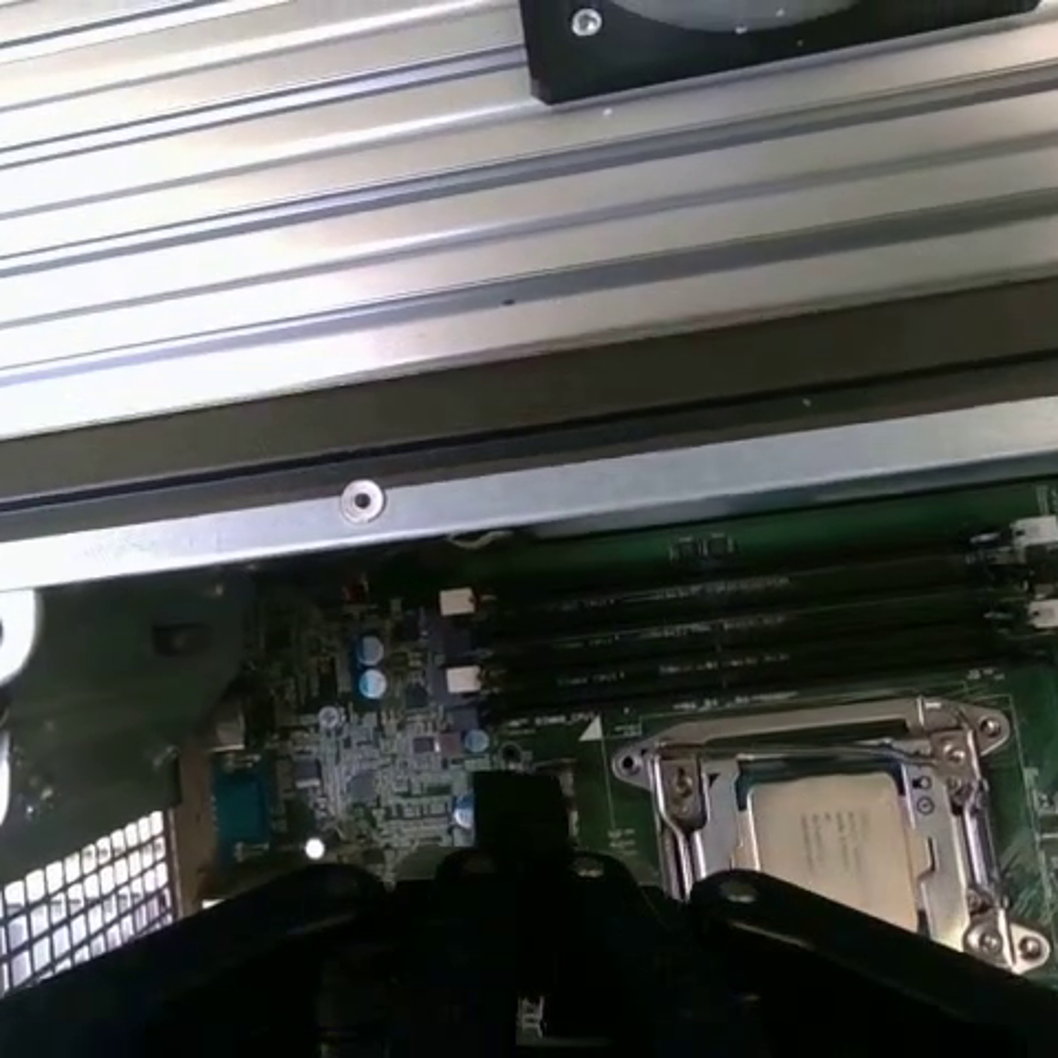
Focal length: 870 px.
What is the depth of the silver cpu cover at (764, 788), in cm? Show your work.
Real size ≈ 9.6 cm
Edges: (616, 756), (991, 837)
Size in pixels = √((991 − 616)² + (837 − 756)²) = 384 px
Depth = focal length × real size / size in pixels = 870 × 9.6 / 384 = 21.8 cm
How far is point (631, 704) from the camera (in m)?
0.238
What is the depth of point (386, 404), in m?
0.099
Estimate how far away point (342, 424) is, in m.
0.100
